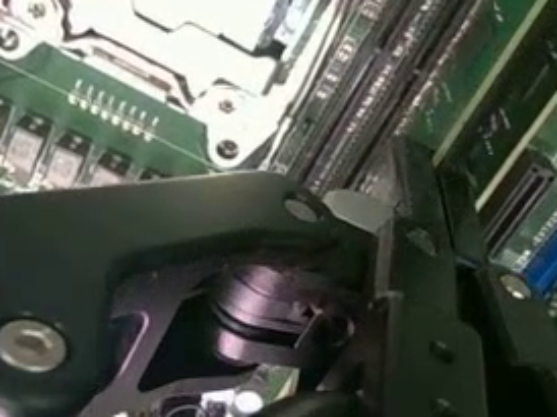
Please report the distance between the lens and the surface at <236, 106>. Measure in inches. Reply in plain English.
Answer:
Approximately 7.6 inches.
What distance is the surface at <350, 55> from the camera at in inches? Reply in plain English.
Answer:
Roughly 7.3 inches from the viewpoint.
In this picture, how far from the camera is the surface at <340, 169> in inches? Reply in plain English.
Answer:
It's 7.8 inches away.
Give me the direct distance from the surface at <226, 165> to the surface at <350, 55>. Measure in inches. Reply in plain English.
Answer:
I'd say 1.6 inches.
